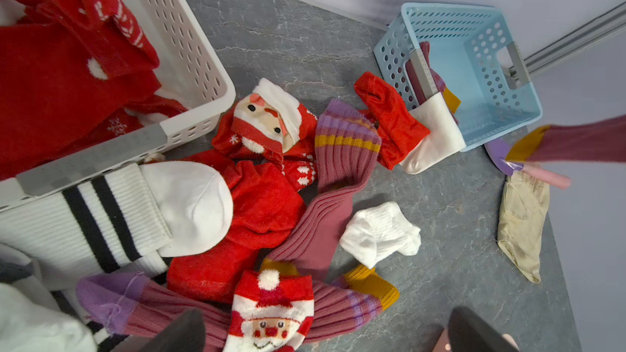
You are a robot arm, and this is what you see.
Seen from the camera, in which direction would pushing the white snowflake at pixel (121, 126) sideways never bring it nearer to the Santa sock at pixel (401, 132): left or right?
left
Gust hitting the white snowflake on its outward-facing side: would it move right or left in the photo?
right
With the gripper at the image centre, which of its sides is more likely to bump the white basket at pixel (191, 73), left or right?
left
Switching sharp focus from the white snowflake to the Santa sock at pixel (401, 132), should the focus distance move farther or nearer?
farther
